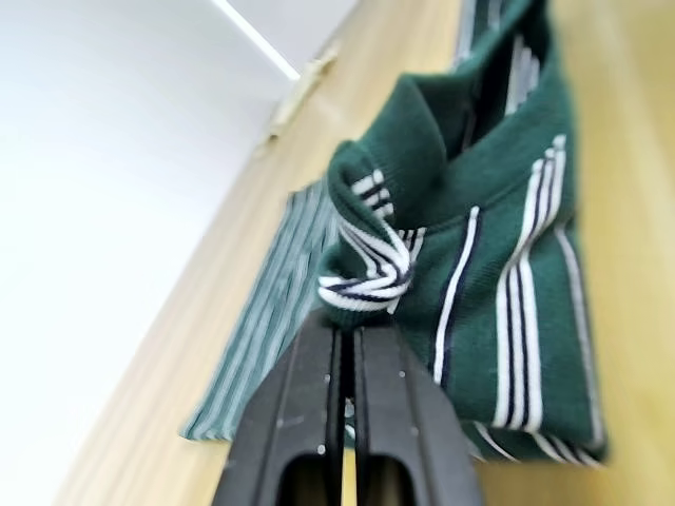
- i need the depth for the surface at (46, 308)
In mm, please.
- 560 millimetres
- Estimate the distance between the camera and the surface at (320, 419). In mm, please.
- 57 millimetres
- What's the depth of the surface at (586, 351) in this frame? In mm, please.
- 106 millimetres
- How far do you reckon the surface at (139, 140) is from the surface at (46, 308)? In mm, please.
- 389 millimetres
